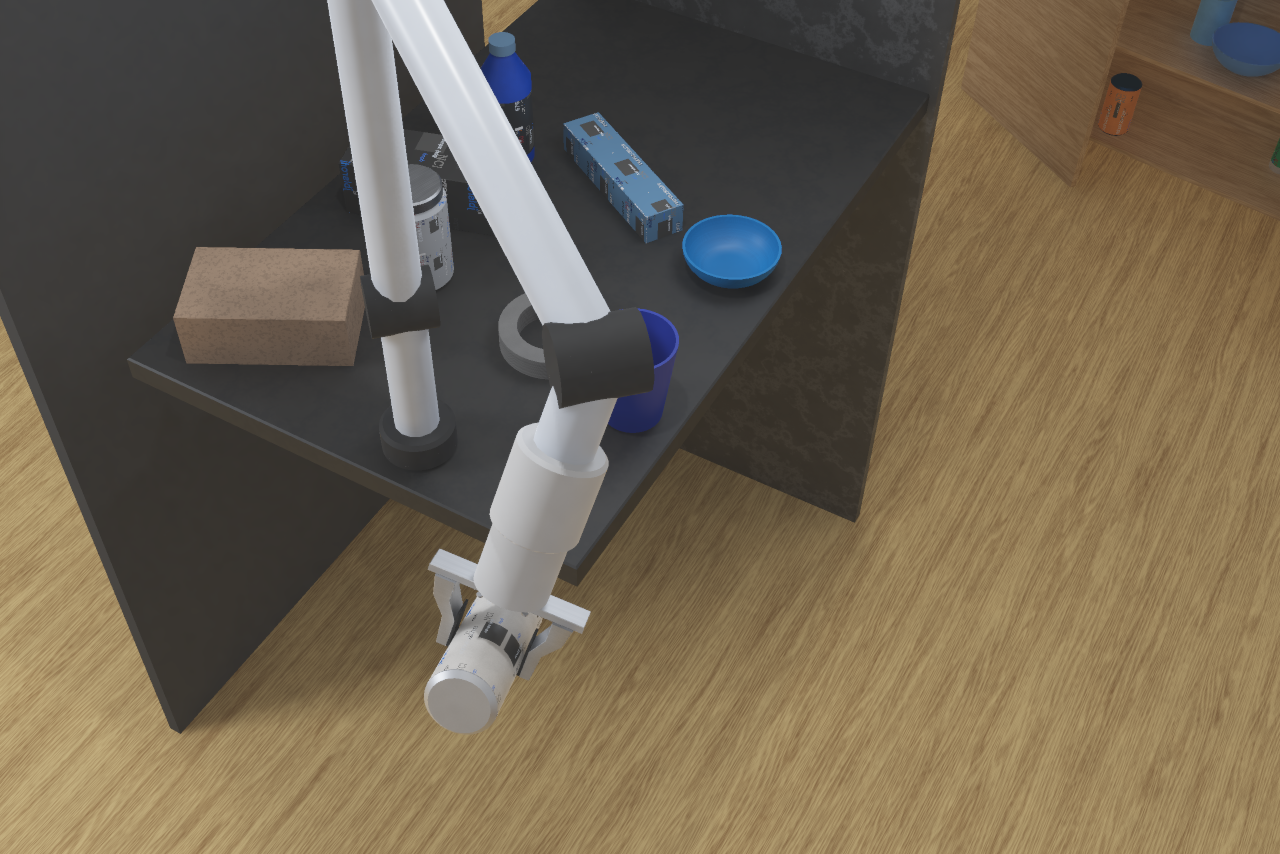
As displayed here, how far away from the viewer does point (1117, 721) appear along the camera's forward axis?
2.25m

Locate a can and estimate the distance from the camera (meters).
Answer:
(479,667), 1.020 meters

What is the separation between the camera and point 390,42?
1132 mm

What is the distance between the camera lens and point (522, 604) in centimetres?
102.7

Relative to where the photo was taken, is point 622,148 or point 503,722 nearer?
point 622,148

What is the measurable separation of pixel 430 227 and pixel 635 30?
0.57 meters

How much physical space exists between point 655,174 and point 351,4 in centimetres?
65.0

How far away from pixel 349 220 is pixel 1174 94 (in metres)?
2.29

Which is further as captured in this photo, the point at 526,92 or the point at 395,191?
the point at 526,92

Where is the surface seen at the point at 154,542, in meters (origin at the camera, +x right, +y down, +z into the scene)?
(-0.645, 0.153, 1.969)

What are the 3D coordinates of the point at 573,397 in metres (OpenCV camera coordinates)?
(-0.043, -0.019, 0.948)

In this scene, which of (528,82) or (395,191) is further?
(528,82)

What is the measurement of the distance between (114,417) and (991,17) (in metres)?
2.14

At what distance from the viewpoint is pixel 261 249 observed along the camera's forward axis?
1.55 m

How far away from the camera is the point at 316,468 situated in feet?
7.45

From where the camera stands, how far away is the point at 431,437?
1.42 m

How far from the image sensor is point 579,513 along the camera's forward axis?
996mm

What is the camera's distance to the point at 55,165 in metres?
1.56

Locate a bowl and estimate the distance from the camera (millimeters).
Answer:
[731, 250], 1660 millimeters
